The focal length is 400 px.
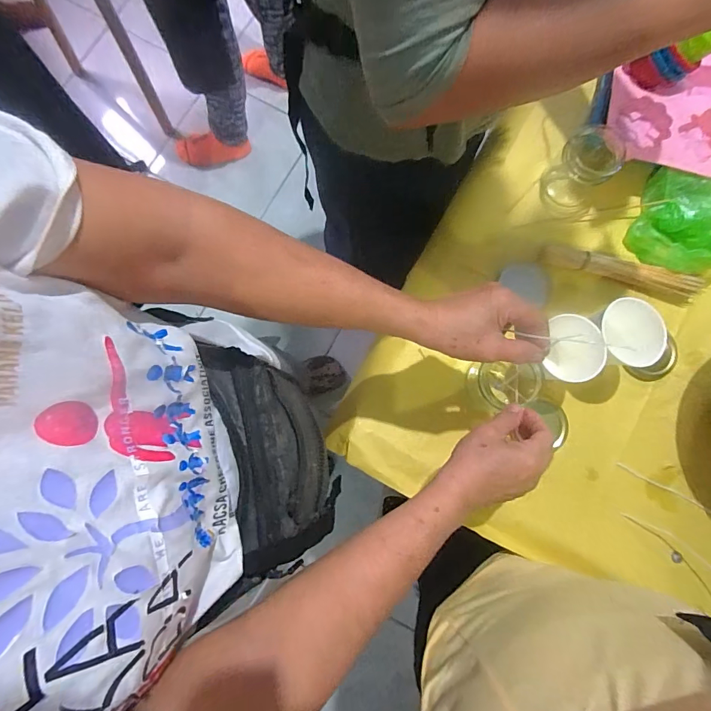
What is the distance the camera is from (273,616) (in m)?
0.287

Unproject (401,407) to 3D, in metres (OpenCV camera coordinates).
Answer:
(0.057, 0.064, 0.501)

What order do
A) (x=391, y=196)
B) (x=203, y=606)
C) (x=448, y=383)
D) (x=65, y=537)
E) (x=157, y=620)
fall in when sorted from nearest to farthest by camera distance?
(x=65, y=537) < (x=157, y=620) < (x=203, y=606) < (x=448, y=383) < (x=391, y=196)

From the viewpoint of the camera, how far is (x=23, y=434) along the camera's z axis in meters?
0.193

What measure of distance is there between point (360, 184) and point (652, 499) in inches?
22.55

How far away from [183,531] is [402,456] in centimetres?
29.5

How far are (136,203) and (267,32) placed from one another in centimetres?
109.3

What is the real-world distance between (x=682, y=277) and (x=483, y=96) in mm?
393

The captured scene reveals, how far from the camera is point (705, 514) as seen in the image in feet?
1.574

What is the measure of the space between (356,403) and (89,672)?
35.9 centimetres

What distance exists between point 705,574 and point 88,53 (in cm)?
177.1

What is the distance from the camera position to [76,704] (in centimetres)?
17.7

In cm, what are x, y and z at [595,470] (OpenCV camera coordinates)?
(29.4, 14.1, 49.3)

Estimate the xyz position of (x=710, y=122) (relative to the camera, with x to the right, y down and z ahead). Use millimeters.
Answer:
(441, -290, 497)

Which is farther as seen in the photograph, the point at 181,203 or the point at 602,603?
the point at 602,603

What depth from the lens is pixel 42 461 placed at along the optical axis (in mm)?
197

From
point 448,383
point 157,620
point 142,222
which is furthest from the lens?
point 448,383

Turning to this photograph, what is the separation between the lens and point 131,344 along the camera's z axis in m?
0.249

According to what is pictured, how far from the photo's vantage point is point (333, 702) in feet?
3.342

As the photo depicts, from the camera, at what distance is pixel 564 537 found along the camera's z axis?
475 millimetres

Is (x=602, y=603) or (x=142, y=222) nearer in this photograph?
(x=142, y=222)

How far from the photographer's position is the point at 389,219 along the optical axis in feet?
2.105

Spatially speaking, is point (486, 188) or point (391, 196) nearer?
point (486, 188)
